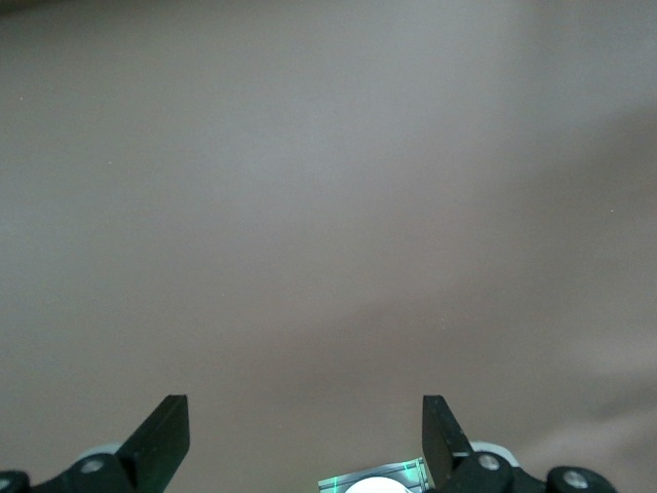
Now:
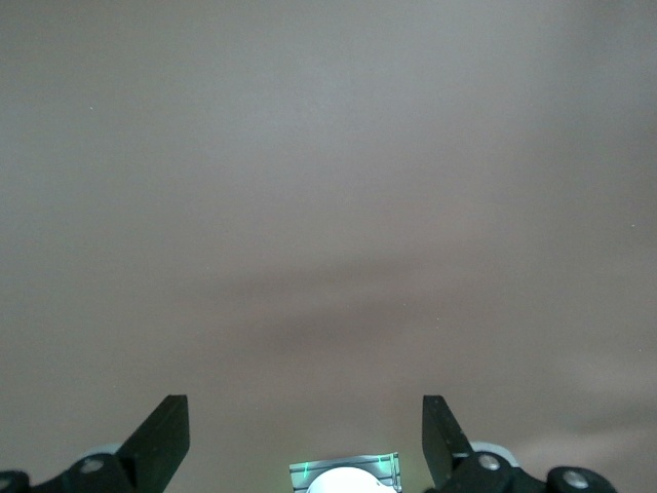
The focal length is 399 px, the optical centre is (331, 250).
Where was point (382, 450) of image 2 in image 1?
[406, 457]
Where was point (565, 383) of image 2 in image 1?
[574, 370]
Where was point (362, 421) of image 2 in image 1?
[384, 429]
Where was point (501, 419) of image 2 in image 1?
[518, 413]
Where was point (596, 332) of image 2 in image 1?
[596, 315]
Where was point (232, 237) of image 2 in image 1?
[242, 264]
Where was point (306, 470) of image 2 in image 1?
[335, 486]
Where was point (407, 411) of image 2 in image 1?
hidden
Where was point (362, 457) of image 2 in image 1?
[388, 466]
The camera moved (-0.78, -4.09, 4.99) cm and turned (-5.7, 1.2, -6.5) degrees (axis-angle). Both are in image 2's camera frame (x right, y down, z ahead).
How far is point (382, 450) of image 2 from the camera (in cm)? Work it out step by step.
Same point in image 1: (406, 457)
Lens distortion: small
Corrected for the turn = (406, 457) rotated by (5.7, -1.2, 6.5) degrees = (374, 415)
Shift in y = 415 - 450 = -35 px
Pixels from centre = 415 - 250 = 165 px
Depth = (focal length · move down - pixels from centre · move ahead) / shift = (399 · (-4.09) - 165 · 4.99) / (-35) = (-1631.91 - 823.35) / (-35) = -2455.26 / (-35) = 70.2 cm
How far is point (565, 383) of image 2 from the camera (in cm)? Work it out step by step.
Same point in image 1: (574, 370)
Lens distortion: small
Corrected for the turn = (574, 370) rotated by (5.7, -1.2, 6.5) degrees = (544, 352)
Shift in y = 352 - 383 = -31 px
Pixels from centre = 352 - 250 = 102 px
Depth = (focal length · move down - pixels from centre · move ahead) / shift = (399 · (-4.09) - 102 · 4.99) / (-31) = (-1631.91 - 508.98) / (-31) = -2140.89 / (-31) = 69.1 cm
